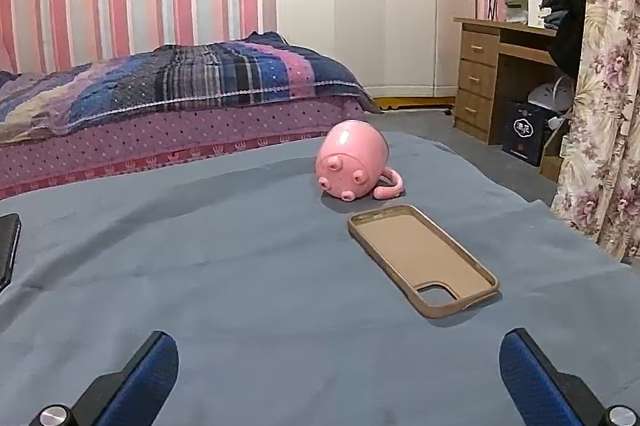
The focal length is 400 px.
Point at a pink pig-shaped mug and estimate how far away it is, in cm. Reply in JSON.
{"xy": [355, 170], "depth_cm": 41.7}
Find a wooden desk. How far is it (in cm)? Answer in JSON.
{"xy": [497, 74], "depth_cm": 200.7}
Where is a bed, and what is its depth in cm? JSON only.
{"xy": [131, 100], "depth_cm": 111.8}
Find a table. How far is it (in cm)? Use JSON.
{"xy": [272, 361], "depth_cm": 24.4}
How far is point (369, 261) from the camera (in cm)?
34.1
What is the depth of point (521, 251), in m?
0.347
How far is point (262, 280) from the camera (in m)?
0.317
